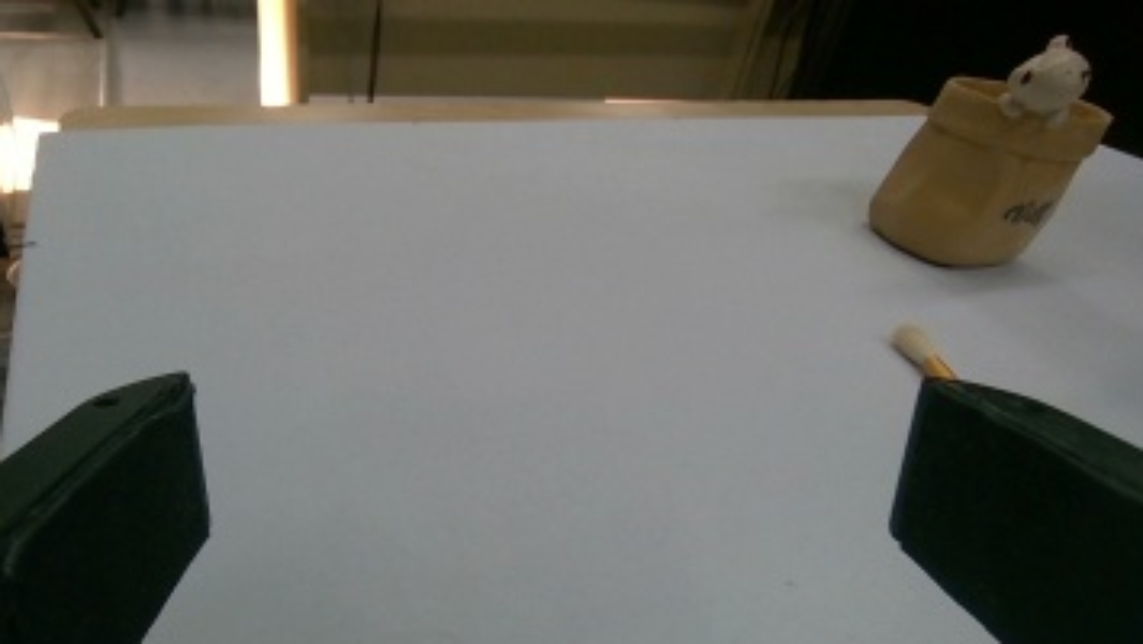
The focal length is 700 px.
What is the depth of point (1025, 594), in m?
0.072
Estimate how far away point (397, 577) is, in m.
0.174
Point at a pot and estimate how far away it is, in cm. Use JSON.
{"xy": [980, 178], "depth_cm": 33.1}
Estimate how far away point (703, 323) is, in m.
0.284
